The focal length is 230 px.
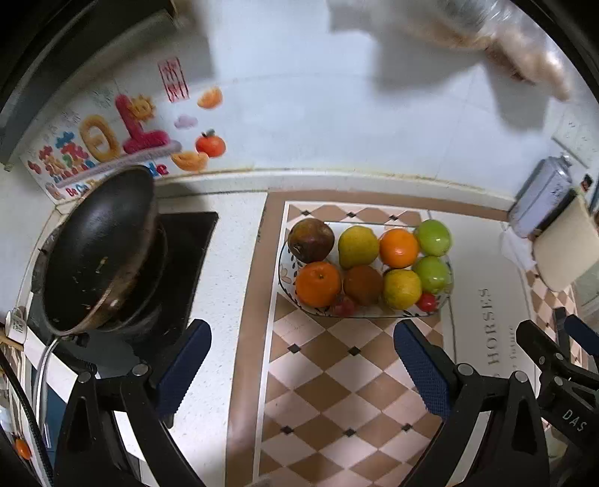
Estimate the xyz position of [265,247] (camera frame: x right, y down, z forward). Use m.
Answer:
(-0.059, -0.011, 0.385)

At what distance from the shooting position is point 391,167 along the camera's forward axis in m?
0.394

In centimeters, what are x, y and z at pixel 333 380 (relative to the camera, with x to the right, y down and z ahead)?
(4.4, 17.0, 27.5)

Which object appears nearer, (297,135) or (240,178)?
(297,135)

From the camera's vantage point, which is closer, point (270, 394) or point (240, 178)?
point (270, 394)

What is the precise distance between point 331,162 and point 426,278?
10.39 inches

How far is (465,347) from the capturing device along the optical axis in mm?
275

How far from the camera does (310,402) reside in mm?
261

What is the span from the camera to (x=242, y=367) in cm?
28.8

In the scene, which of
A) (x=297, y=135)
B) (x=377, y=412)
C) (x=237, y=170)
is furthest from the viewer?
(x=237, y=170)

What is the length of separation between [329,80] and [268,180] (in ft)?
0.751

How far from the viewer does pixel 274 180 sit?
0.433 meters

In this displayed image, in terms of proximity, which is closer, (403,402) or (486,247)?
(403,402)

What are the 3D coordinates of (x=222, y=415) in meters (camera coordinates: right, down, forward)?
(-0.111, 0.227, 0.251)

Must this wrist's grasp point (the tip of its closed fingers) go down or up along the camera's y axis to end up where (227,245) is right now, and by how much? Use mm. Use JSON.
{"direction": "up", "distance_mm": 51}

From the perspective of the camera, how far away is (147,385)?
0.060 metres

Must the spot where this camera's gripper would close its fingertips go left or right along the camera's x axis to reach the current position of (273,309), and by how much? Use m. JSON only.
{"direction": "left", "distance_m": 0.039}

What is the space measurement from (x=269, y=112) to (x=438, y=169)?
1.104ft

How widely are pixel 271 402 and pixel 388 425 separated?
6.50 inches

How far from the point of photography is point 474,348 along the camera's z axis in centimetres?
27.2

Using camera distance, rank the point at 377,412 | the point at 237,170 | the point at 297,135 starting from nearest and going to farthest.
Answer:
the point at 377,412 < the point at 297,135 < the point at 237,170

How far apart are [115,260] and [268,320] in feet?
1.006

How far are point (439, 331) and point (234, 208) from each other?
0.430 m

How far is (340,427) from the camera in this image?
0.783ft

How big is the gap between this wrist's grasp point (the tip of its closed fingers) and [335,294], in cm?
16.9

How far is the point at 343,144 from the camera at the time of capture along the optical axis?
362mm

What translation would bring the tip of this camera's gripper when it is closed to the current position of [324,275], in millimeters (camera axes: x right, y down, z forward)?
(31, -7, 163)
